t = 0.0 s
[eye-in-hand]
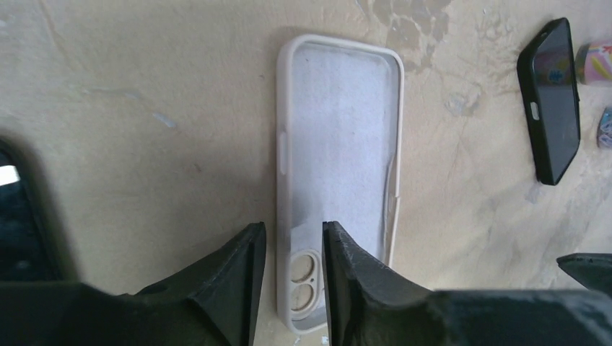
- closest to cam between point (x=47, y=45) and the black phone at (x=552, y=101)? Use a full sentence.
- From the camera's viewpoint, the closer of point (x=47, y=45) and the black phone at (x=552, y=101) is point (x=47, y=45).
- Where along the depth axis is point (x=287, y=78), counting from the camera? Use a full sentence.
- Point (x=287, y=78) sits 14.4 cm from the camera.
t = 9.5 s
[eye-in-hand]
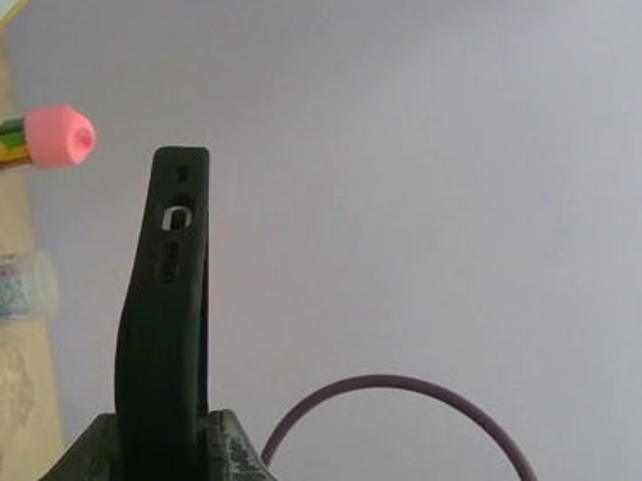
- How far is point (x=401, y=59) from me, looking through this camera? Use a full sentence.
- In camera coordinates, point (x=401, y=59) has a depth of 82.1 cm.
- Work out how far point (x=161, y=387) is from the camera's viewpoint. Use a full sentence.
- The depth of point (x=161, y=387) is 10.7 cm.
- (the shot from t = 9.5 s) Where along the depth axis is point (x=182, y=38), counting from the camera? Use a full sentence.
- By my estimate, point (x=182, y=38) is 81.2 cm from the camera.
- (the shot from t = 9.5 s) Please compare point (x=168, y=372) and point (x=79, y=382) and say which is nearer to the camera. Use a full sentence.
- Of point (x=168, y=372) and point (x=79, y=382), the lower depth value goes to point (x=168, y=372).
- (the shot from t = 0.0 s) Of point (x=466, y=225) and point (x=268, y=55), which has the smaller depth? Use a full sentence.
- Between point (x=466, y=225) and point (x=268, y=55), the one closer to the camera is point (x=268, y=55).
